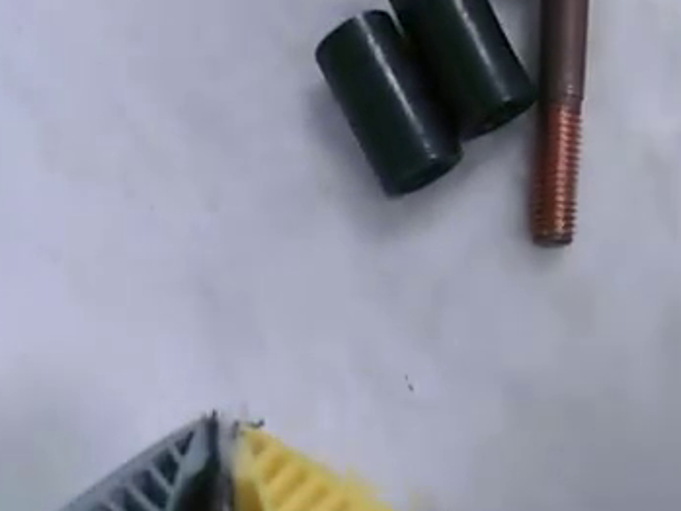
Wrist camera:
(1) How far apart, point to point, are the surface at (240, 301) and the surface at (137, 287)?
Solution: 0.9 inches.
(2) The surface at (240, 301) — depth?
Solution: 7.6 inches.
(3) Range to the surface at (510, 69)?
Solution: 7.1 inches.
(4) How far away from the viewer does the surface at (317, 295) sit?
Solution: 7.5 inches.
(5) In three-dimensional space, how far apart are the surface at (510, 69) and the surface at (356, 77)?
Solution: 1.2 inches.
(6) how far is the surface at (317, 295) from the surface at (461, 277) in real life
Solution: 1.2 inches.
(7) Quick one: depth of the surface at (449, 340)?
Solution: 7.3 inches.
